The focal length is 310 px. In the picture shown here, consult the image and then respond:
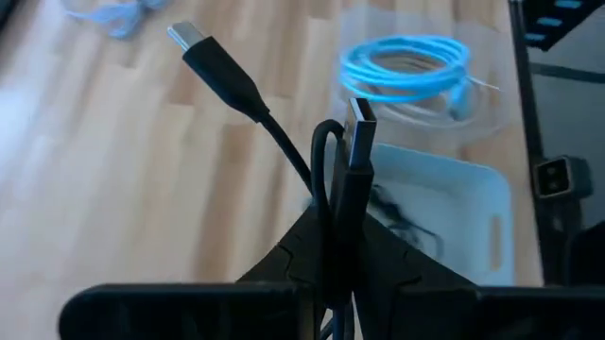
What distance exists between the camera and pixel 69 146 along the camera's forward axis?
36.8cm

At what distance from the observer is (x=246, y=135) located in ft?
1.283

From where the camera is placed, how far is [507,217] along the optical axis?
0.986 feet

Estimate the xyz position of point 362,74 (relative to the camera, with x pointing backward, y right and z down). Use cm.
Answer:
(-30.7, 5.8, -9.9)

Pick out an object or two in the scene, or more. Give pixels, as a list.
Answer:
- black USB cable (333,184)

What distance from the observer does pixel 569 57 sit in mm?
1624

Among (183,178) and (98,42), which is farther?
(98,42)

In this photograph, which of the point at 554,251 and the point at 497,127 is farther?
the point at 497,127

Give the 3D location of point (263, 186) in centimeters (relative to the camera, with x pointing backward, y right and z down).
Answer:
(-37.2, -5.0, 1.6)

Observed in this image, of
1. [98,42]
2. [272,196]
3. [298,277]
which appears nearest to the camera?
[298,277]

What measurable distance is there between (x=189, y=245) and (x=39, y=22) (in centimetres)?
38.1

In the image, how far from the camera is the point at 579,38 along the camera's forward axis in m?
1.674

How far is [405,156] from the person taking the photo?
324mm

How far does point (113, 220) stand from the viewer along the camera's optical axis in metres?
0.346

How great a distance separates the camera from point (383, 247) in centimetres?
7.3

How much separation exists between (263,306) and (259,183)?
13.47 inches

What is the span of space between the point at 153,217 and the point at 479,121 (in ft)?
1.452

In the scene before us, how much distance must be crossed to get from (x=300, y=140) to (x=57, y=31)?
0.368 metres
